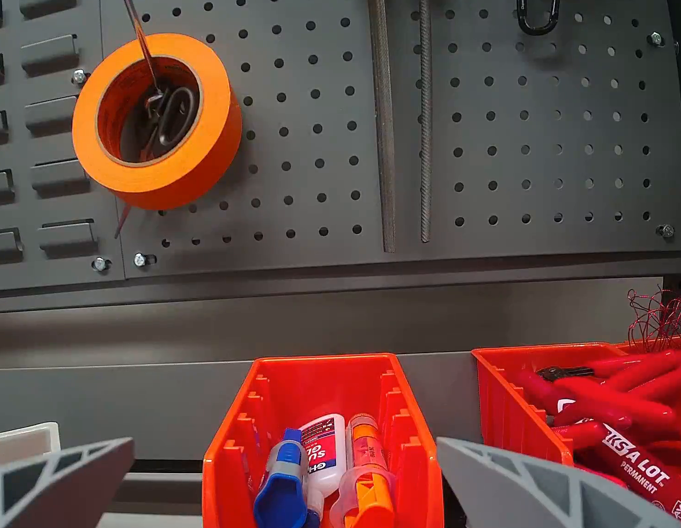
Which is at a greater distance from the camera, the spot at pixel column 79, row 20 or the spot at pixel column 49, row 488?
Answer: the spot at pixel column 79, row 20
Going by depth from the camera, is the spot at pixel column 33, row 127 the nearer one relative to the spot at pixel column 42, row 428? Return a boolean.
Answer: false
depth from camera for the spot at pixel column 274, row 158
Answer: 34.6 cm
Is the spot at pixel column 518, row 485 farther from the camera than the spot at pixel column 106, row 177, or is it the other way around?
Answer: the spot at pixel column 106, row 177
